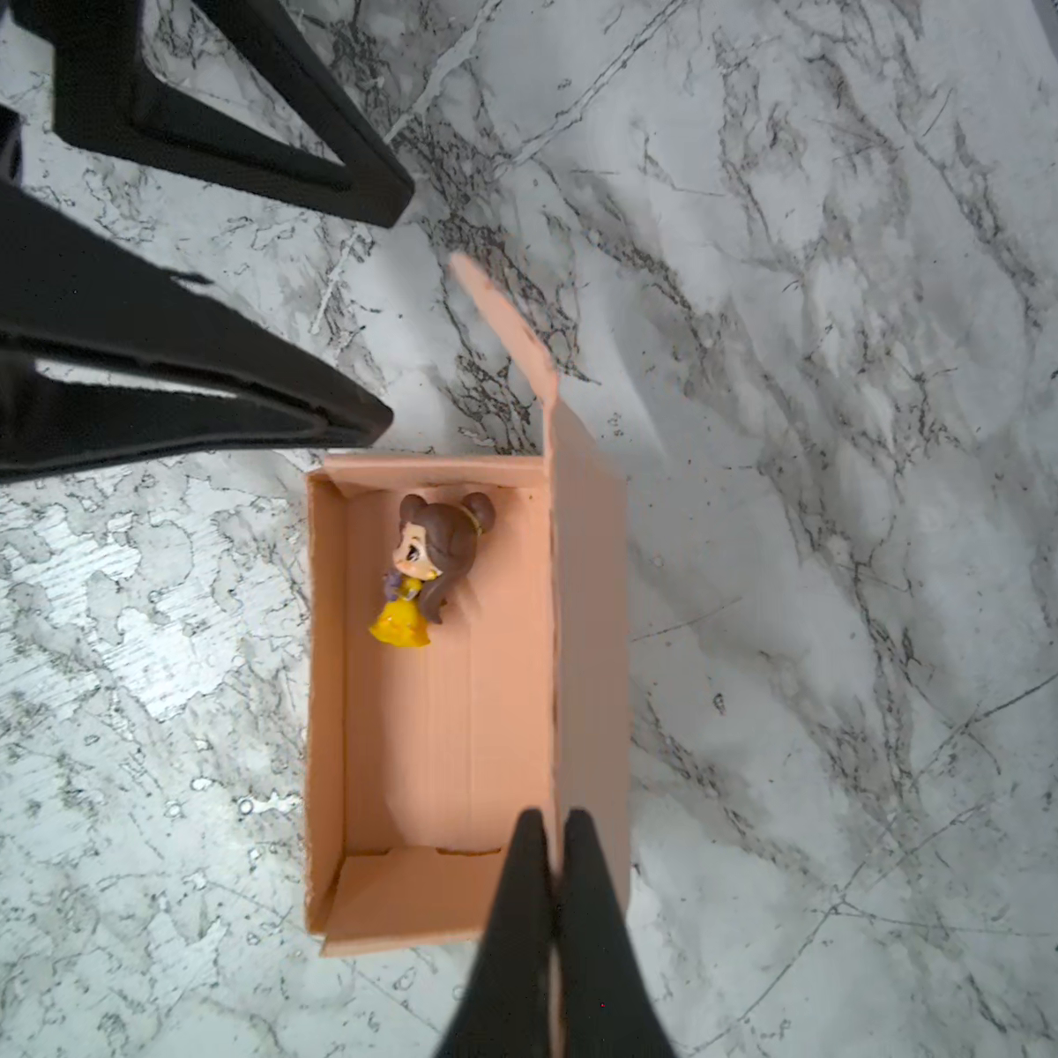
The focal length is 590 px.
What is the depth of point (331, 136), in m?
0.148
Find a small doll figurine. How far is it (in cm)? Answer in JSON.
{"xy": [441, 531], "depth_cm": 21.1}
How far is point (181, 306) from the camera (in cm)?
9.4
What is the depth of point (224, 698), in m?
0.237
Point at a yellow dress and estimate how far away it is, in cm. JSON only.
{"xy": [400, 626], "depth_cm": 21.4}
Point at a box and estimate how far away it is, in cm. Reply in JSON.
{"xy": [482, 725], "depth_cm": 24.0}
